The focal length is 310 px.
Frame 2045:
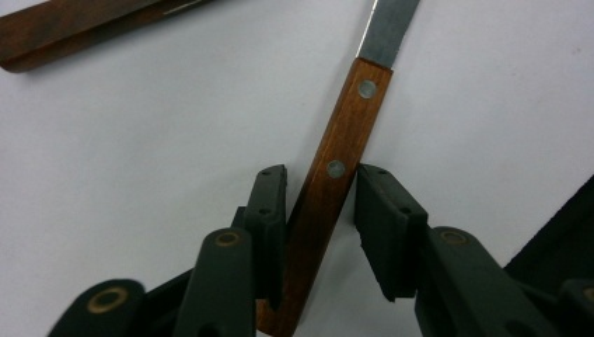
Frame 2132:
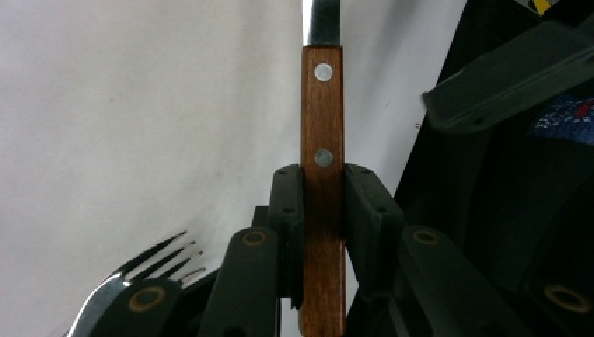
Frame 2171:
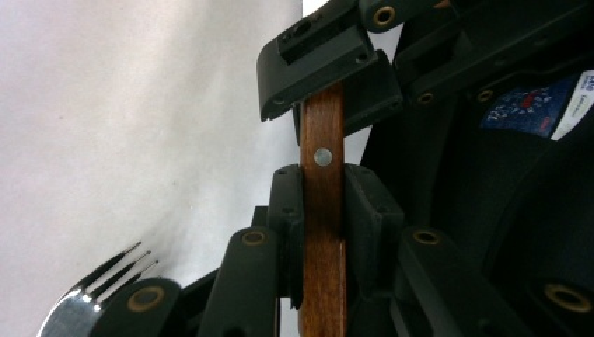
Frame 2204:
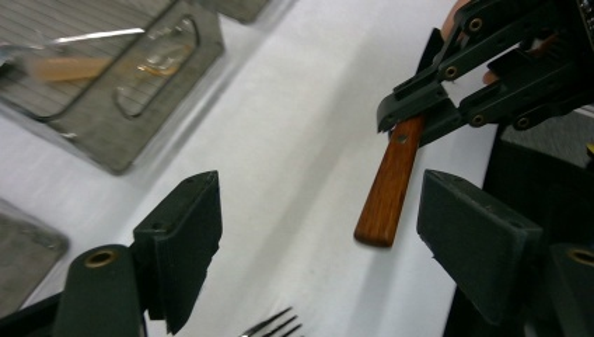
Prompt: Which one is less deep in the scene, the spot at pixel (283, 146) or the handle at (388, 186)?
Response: Closer: the handle at (388, 186)

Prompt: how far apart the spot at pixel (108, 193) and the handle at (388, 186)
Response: Somewhere around 19.8 centimetres.

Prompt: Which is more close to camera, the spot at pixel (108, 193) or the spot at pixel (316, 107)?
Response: That's the spot at pixel (108, 193).

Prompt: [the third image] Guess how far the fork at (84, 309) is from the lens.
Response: It's roughly 13.6 centimetres from the lens.

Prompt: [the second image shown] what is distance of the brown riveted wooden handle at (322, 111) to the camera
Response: I'd say 8.7 centimetres.

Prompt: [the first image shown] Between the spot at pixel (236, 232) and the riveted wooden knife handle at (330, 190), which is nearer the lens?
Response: That would be the spot at pixel (236, 232).

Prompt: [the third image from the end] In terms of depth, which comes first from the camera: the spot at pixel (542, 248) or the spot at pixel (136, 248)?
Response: The spot at pixel (136, 248) is closer.

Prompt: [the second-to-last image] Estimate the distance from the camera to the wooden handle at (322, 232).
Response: The wooden handle at (322, 232) sits about 8.7 centimetres away.

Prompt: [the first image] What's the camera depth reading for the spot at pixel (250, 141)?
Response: Its depth is about 11.0 centimetres.

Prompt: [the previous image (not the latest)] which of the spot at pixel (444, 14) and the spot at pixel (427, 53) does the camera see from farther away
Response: Probably the spot at pixel (444, 14).

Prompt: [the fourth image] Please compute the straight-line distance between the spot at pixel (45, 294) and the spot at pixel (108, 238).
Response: About 4.7 centimetres, straight-line.

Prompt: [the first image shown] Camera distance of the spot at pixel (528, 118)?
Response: 10.8 centimetres or so.

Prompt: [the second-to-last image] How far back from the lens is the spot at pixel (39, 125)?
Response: 13.4 centimetres or so.

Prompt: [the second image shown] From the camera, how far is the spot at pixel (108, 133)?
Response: Approximately 13.4 centimetres.

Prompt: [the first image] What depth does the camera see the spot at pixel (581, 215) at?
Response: 11.0 centimetres, roughly.

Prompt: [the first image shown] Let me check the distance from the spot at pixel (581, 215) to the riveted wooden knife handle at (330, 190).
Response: Just about 9.5 centimetres.

